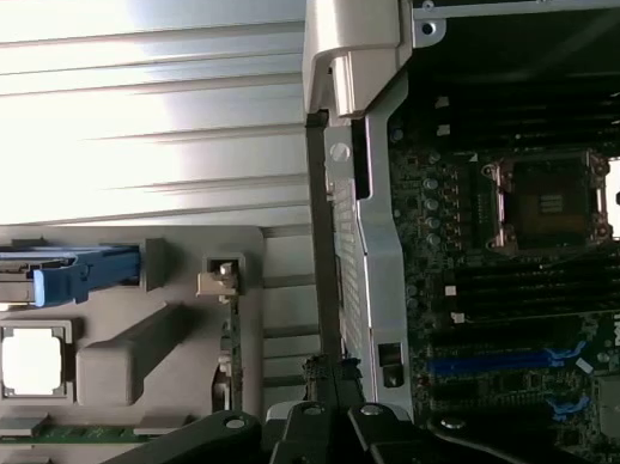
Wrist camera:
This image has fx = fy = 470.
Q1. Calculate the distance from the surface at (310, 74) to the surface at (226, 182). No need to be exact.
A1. Somewhere around 15cm.

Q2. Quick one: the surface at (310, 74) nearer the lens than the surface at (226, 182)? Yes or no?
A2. yes

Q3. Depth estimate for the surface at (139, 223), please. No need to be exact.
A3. About 37cm from the camera.

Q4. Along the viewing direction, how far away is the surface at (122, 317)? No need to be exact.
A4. Maybe 36cm.

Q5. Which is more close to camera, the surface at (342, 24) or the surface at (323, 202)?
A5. The surface at (342, 24) sits closer.

